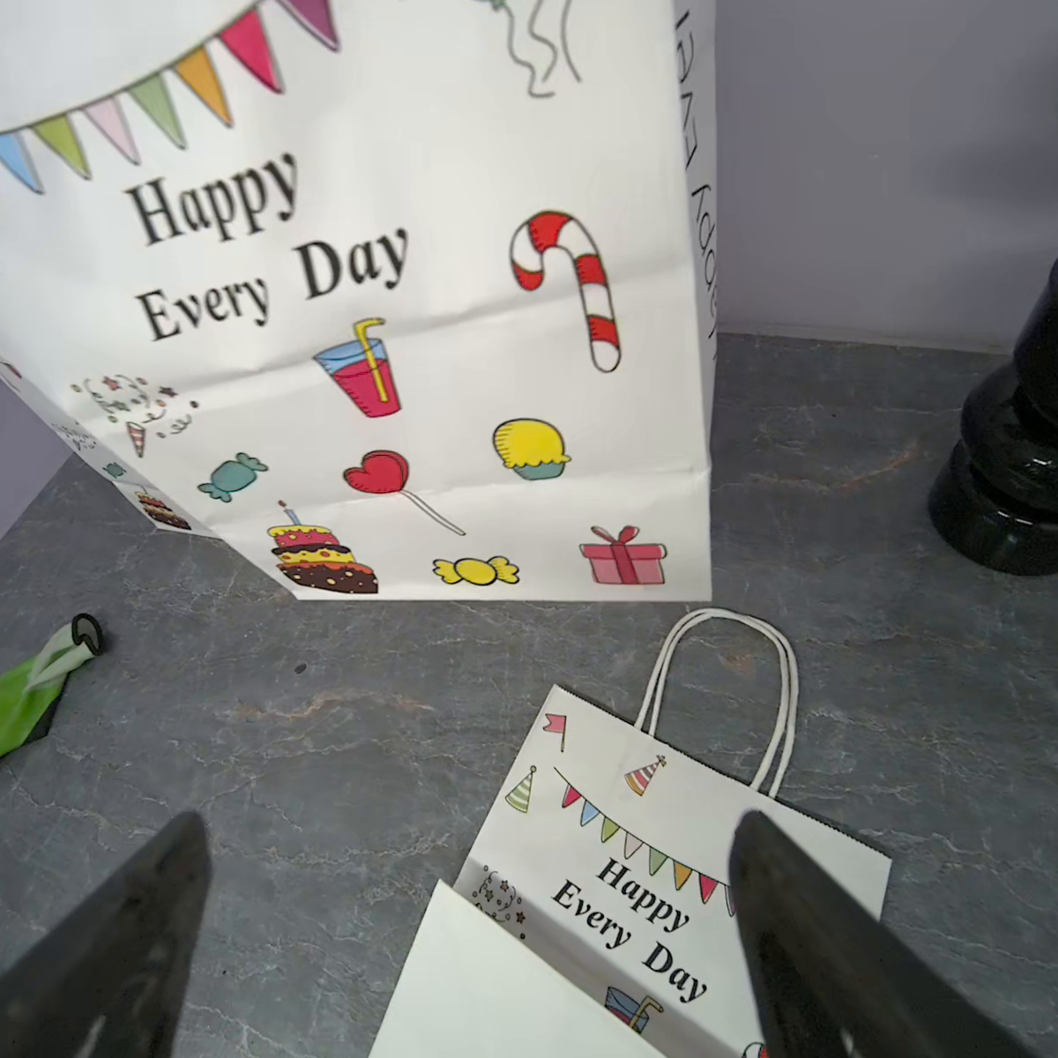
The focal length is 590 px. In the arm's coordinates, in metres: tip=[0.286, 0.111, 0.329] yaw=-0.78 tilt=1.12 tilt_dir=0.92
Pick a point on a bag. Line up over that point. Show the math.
Bag: pixel (596, 872)
Spot straight below the gripper: (606, 949)
Gap right in the picture: about -0.001 m
Gap up in the picture: about 0.037 m
Picture right, in the arm's axes = (cos(yaw), sin(yaw)) = (cos(-0.78), sin(-0.78)) = (0.711, -0.703)
Picture up, in the arm's axes = (-sin(yaw), cos(yaw)) = (0.703, 0.711)
Move = gap right * picture right + gap up * picture up = -0.001 * (0.711, -0.703) + 0.037 * (0.703, 0.711) = (0.025, 0.027) m
Goal = tip + move = (0.286, 0.111) + (0.025, 0.027) = (0.311, 0.138) m
Distance to move = sqrt(0.025^2 + 0.027^2) = 0.037 m
Lined up before the move (within 0.02 m)? 0.037 >= 0.02, so no
